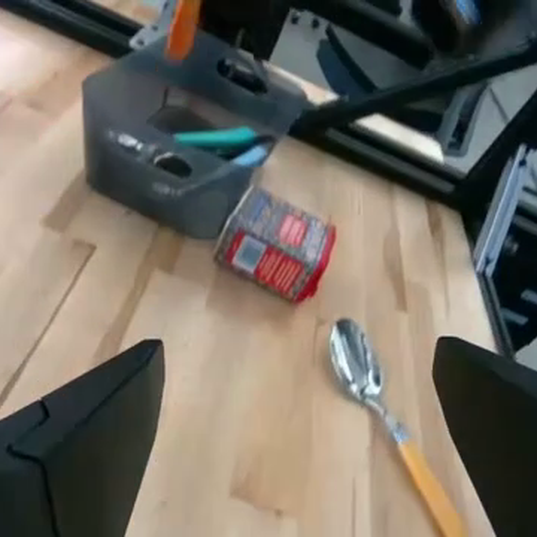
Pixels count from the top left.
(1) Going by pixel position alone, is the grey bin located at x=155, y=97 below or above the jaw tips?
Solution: In the photo, the grey bin located at x=155, y=97 is above the jaw tips.
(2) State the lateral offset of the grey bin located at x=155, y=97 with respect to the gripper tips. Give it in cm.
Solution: 10.8 centimeters to the left to line up with the grey bin located at x=155, y=97.
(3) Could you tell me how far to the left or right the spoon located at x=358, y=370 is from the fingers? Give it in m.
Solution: 0.063 meters to the right or so.
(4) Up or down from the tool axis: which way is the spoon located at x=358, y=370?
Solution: In gripper coordinates, the vertical direction toward the spoon located at x=358, y=370 is down.
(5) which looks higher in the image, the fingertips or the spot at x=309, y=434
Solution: The fingertips are higher in the image.
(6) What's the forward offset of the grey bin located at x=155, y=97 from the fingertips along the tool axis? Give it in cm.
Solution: Estimated 38.9 centimeters.
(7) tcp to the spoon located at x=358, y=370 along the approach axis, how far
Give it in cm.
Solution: Roughly 21.1 centimeters ahead of the tips.
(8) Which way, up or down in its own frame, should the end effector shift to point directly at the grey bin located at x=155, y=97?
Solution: In the gripper frame, pointing straight at the grey bin located at x=155, y=97 requires the gripper to move up.
